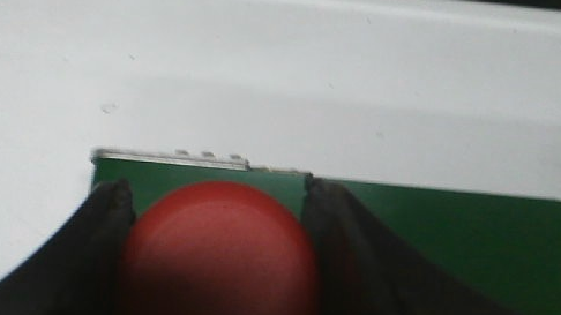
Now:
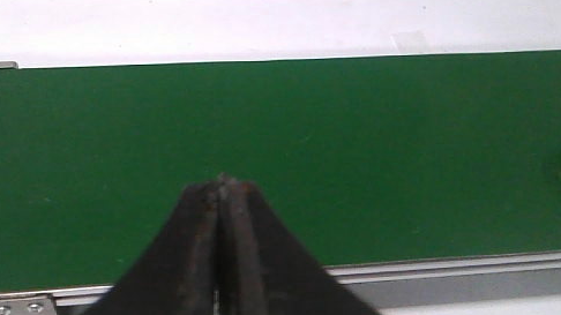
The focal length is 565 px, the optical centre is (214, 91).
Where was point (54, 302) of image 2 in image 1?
out of view
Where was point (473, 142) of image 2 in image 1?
out of view
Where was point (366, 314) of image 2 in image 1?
on the gripper
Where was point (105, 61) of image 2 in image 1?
[315, 112]
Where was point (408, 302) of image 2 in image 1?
out of view
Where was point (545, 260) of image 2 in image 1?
out of view
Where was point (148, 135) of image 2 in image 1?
hidden
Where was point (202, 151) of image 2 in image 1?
out of view
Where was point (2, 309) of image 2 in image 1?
out of view
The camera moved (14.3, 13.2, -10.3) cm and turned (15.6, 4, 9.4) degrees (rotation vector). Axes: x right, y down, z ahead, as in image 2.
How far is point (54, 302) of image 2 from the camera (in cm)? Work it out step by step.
Same point in image 1: out of view, so can't triangulate
Estimated depth ≈ 28.9 cm
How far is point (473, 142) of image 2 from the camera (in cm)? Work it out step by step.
Same point in image 1: out of view, so can't triangulate
Estimated depth ≈ 35.6 cm
